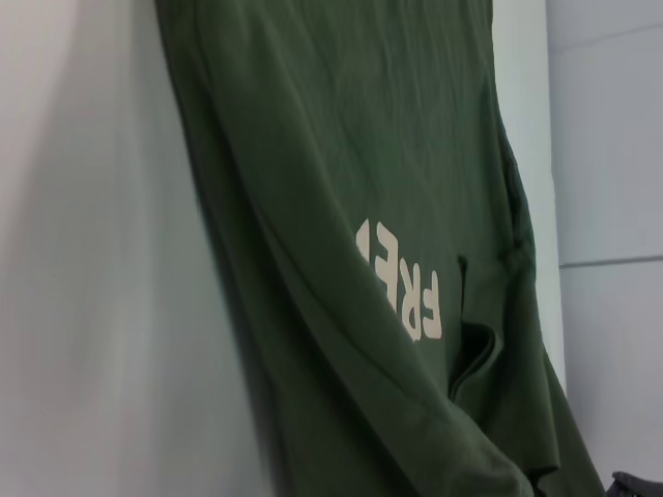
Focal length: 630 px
Depth reading at the spot at (383, 396)? Answer in cm. Round it.

23

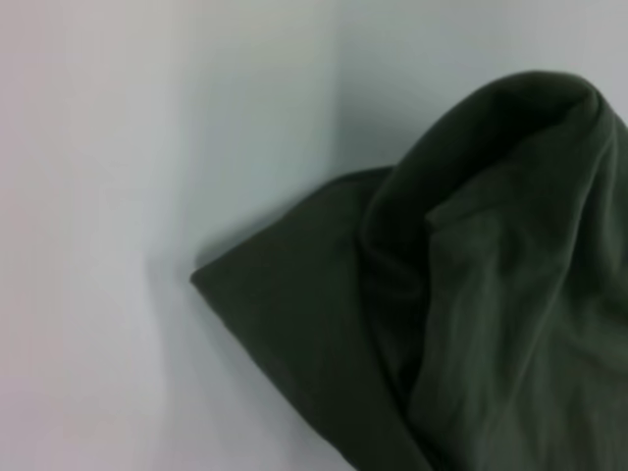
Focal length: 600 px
Depth reading at the spot at (172, 202)? Answer in cm. Round it.

20

